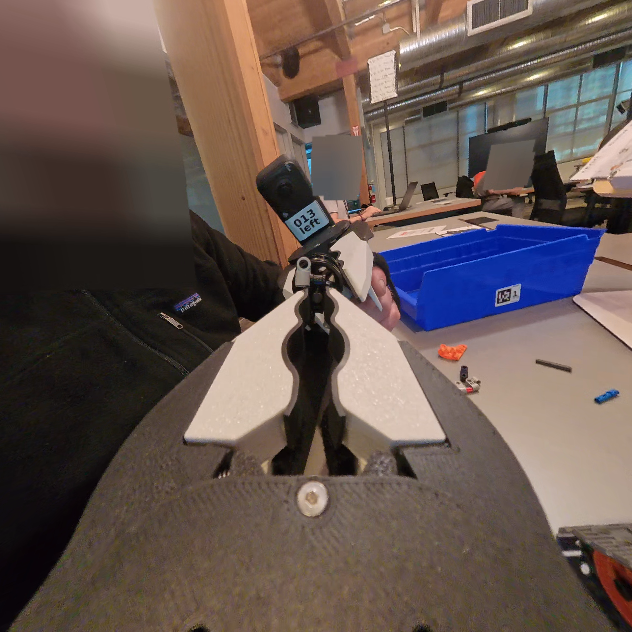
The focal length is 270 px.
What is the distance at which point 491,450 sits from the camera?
6.2 cm

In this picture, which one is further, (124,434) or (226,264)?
(226,264)

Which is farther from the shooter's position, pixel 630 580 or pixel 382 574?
pixel 630 580

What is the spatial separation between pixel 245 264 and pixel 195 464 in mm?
430

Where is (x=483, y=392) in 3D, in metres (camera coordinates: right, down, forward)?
(0.180, 0.083, 0.286)

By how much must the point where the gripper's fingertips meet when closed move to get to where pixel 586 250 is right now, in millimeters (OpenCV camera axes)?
(402, -83, 242)

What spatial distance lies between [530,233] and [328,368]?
47.4 cm

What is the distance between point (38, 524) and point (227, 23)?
906 mm

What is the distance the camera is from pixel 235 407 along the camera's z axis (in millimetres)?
71

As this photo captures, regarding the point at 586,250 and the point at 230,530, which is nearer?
the point at 230,530

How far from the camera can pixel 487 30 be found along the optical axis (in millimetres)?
3239

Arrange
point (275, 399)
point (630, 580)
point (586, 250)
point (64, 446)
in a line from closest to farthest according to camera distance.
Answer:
1. point (275, 399)
2. point (630, 580)
3. point (64, 446)
4. point (586, 250)

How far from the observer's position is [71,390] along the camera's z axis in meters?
0.21

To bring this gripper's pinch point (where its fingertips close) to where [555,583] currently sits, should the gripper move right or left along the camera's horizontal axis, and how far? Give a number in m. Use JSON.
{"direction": "right", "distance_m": 0.038}

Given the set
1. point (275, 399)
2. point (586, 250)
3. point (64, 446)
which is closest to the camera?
point (275, 399)

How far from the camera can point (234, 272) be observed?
437mm

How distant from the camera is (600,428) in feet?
0.73

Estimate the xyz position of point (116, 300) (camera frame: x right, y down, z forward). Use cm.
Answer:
(-19.5, -1.5, 25.9)

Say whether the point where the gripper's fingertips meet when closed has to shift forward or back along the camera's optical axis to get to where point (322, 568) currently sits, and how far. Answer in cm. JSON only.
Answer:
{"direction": "back", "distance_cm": 11.1}

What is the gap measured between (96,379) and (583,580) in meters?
0.35

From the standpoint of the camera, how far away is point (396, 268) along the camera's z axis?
0.58 meters

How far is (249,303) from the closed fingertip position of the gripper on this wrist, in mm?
345

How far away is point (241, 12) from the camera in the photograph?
65.8 cm

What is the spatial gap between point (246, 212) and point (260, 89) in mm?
327

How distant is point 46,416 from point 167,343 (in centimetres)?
10.5

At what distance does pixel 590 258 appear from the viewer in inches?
15.89

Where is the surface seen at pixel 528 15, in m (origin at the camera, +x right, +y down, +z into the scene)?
(2.488, -3.527, 3.110)
